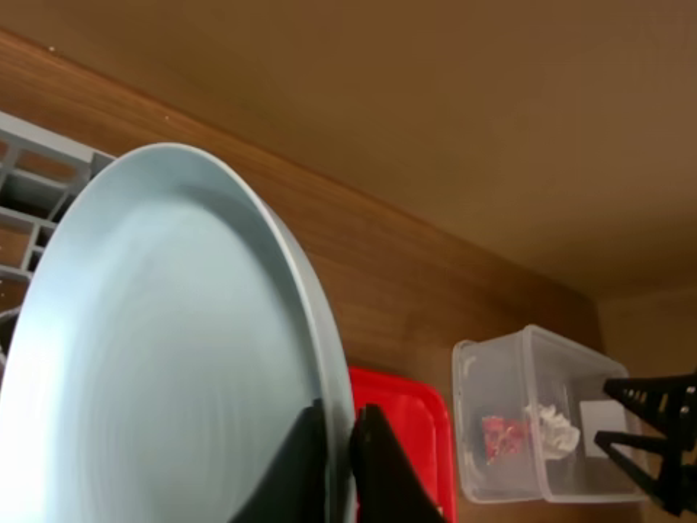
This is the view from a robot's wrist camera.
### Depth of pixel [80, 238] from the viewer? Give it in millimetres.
180

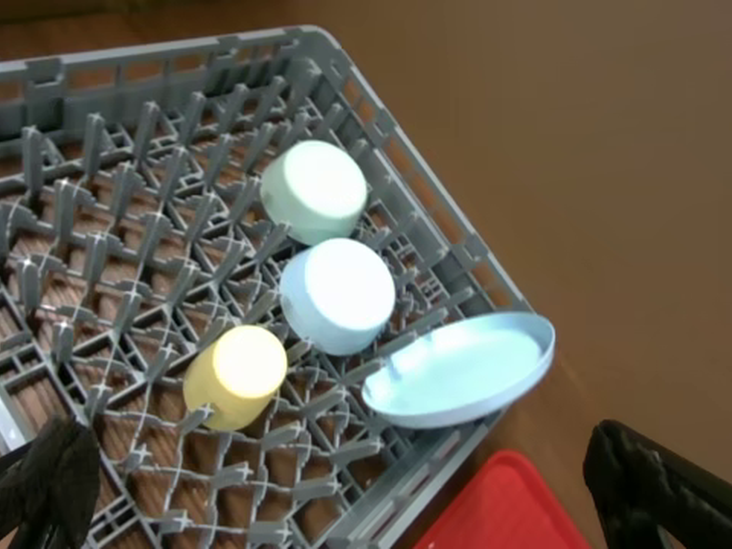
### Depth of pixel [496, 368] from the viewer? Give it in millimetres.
462

